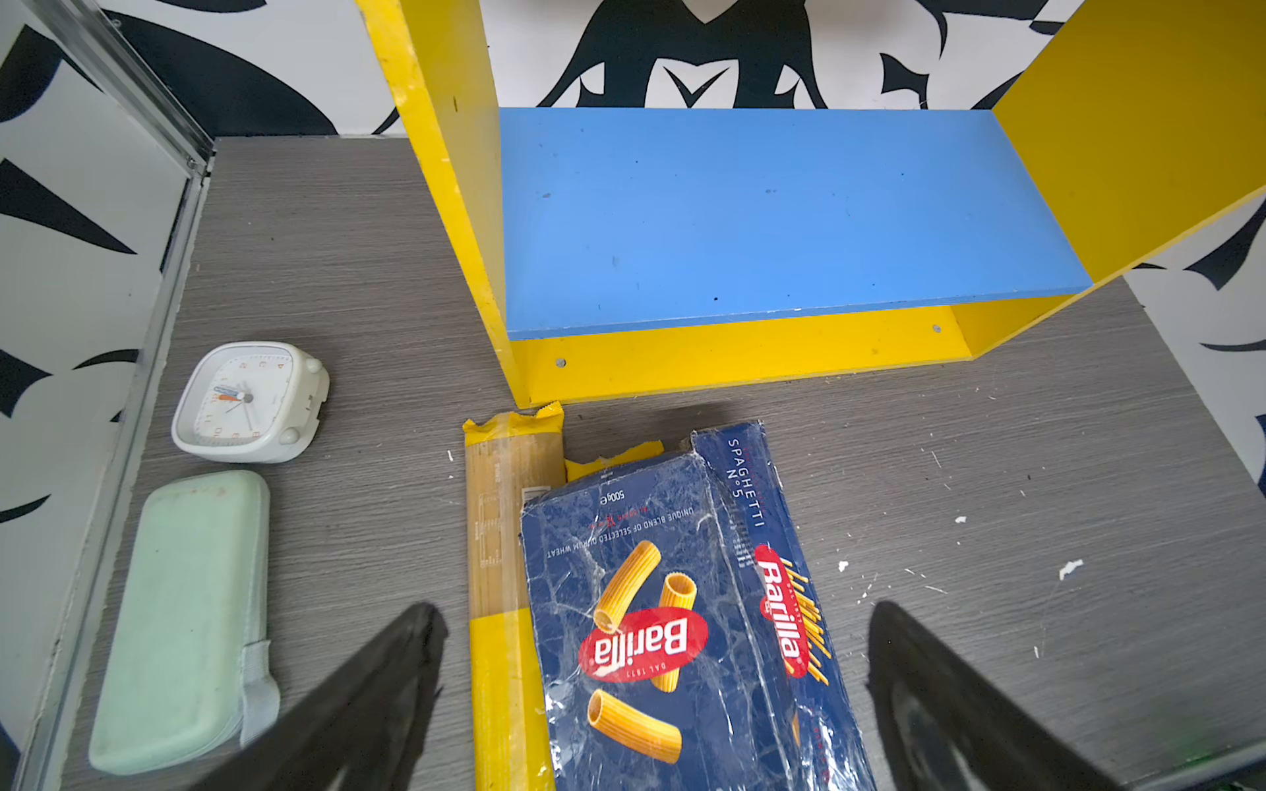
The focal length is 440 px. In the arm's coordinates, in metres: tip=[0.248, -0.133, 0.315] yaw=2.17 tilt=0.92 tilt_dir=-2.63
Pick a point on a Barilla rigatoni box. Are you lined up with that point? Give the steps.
Barilla rigatoni box: at (683, 644)
Spot straight below the gripper: (605, 617)
Offset right in the image ≈ 0.048 m
Offset up in the image ≈ -0.013 m
Image right, in the arm's axes = (cos(yaw), sin(yaw)) = (cos(2.17), sin(2.17)) = (-0.564, 0.826)
Image up, in the arm's axes = (-sin(yaw), cos(yaw)) = (-0.826, -0.564)
Move = offset right × image right + offset up × image up = 0.048 × (-0.564, 0.826) + (-0.013) × (-0.826, -0.564) = (-0.016, 0.047) m
Target = tip + move = (0.248, -0.133) + (-0.016, 0.047) = (0.232, -0.086) m
Distance to move = √((-0.016)² + 0.047²) = 0.050 m
Lined up (within 0.02 m)? 0.050 ≥ 0.02, so no
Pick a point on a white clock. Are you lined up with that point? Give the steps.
White clock: at (257, 388)
Spot straight below the gripper: (605, 617)
Offset right in the image ≈ -0.289 m
Offset up in the image ≈ 0.160 m
Image right, in the arm's axes = (cos(yaw), sin(yaw)) = (cos(2.17), sin(2.17)) = (-0.564, 0.826)
Image up, in the arm's axes = (-sin(yaw), cos(yaw)) = (-0.826, -0.564)
Move = offset right × image right + offset up × image up = -0.289 × (-0.564, 0.826) + 0.160 × (-0.826, -0.564) = (0.031, -0.329) m
Target = tip + move = (0.248, -0.133) + (0.031, -0.329) = (0.279, -0.462) m
Distance to move = √(0.031² + (-0.329)²) = 0.330 m
Lined up (within 0.02 m)? 0.330 ≥ 0.02, so no
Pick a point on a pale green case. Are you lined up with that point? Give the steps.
Pale green case: at (191, 687)
Spot straight below the gripper: (605, 617)
Offset right in the image ≈ -0.263 m
Offset up in the image ≈ -0.035 m
Image right, in the arm's axes = (cos(yaw), sin(yaw)) = (cos(2.17), sin(2.17)) = (-0.564, 0.826)
Image up, in the arm's axes = (-sin(yaw), cos(yaw)) = (-0.826, -0.564)
Move = offset right × image right + offset up × image up = -0.263 × (-0.564, 0.826) + (-0.035) × (-0.826, -0.564) = (0.177, -0.197) m
Target = tip + move = (0.248, -0.133) + (0.177, -0.197) = (0.425, -0.330) m
Distance to move = √(0.177² + (-0.197)²) = 0.265 m
Lined up (within 0.02 m)? 0.265 ≥ 0.02, so no
